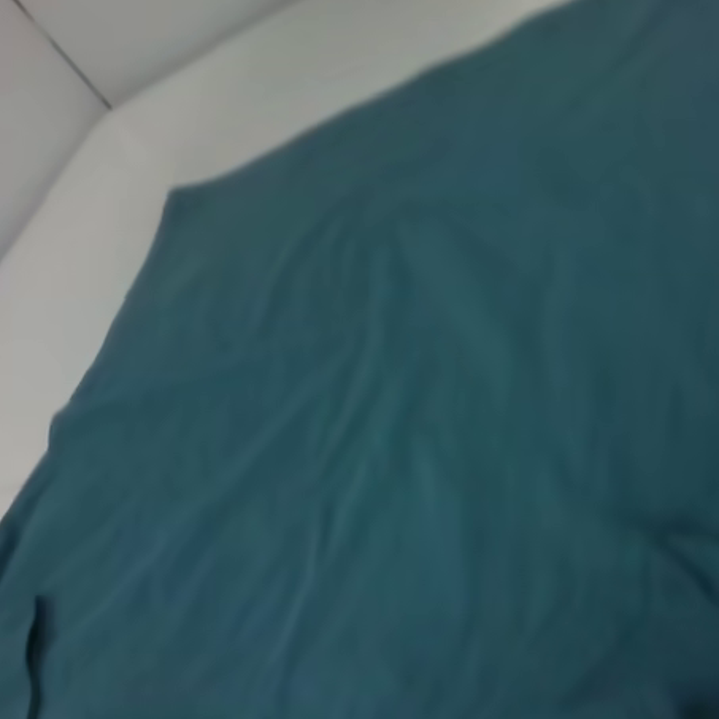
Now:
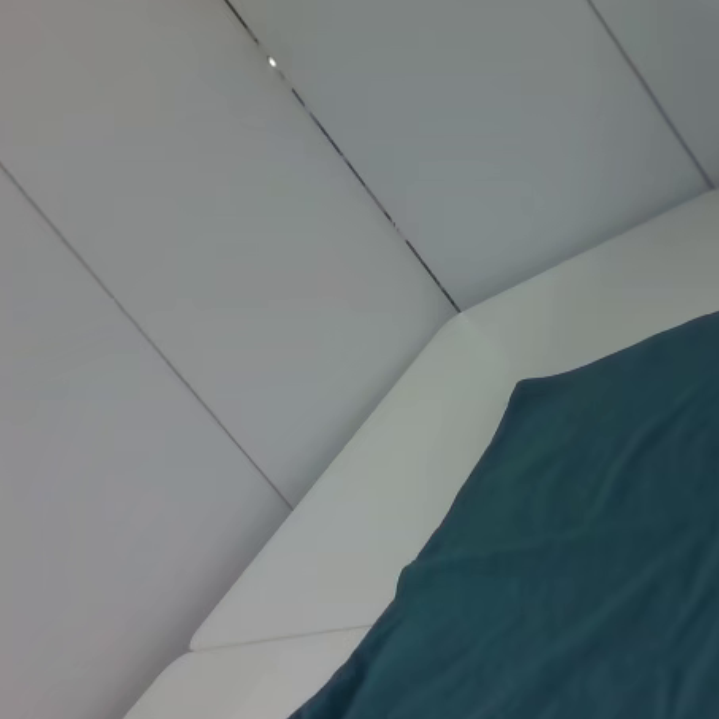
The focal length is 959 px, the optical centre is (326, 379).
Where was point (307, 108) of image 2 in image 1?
out of view
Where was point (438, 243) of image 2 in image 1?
[74, 28]
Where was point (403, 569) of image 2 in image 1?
[55, 414]
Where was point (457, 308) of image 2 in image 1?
[108, 105]
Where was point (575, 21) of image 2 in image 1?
out of view
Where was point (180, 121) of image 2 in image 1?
out of view
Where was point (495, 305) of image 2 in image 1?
[147, 100]
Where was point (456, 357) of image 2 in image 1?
[107, 164]
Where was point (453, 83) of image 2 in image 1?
out of view
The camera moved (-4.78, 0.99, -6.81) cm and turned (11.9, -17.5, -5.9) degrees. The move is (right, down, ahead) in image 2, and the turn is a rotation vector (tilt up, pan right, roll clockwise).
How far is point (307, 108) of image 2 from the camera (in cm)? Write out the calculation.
Same point in image 1: out of view, so can't triangulate
Depth by eye ~ 120.6 cm
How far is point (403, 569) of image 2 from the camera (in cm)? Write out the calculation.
Same point in image 1: (55, 414)
Lens distortion: small
Without the rotation = (55, 414) rotated by (-11.9, 17.5, 5.9) degrees = (340, 601)
Shift in x = 340 - 403 = -63 px
Pixels from centre = 340 - 326 = 14 px
Depth = (focal length * move right - pixels from centre * move ahead) / shift = (959 * (-4.78) - 14 * (-6.81)) / (-63) = (-4584.02 - (-95.34)) / (-63) = -4488.68 / (-63) = 71.2 cm
